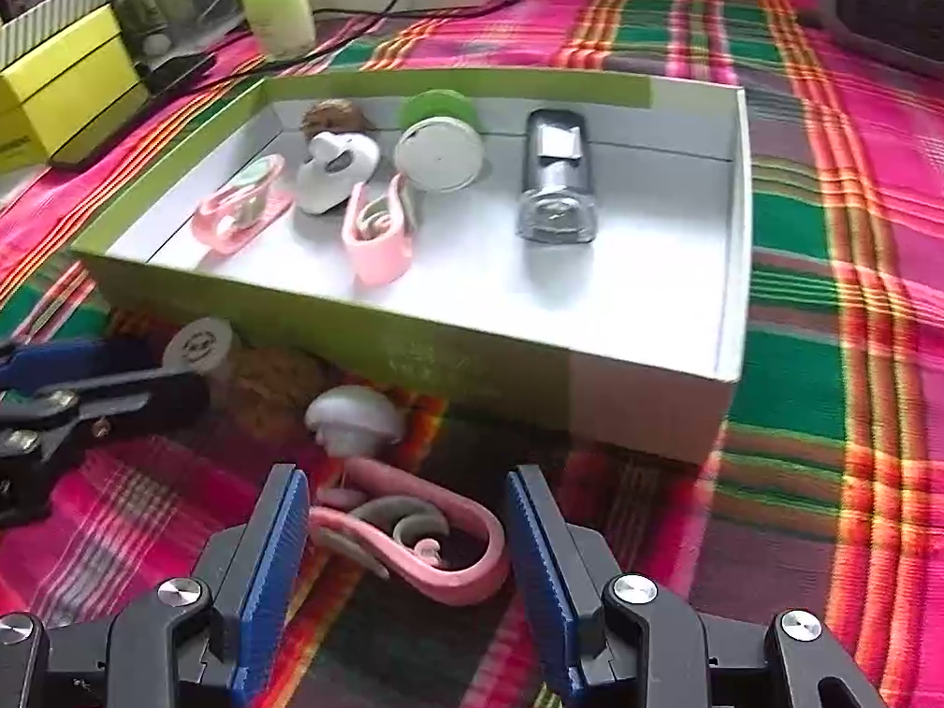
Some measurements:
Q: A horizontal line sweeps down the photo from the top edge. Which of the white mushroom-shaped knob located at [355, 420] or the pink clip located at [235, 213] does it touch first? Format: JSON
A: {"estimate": "the pink clip"}
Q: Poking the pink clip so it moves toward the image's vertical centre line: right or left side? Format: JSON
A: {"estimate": "left"}
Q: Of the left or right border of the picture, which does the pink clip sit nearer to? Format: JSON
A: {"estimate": "left"}
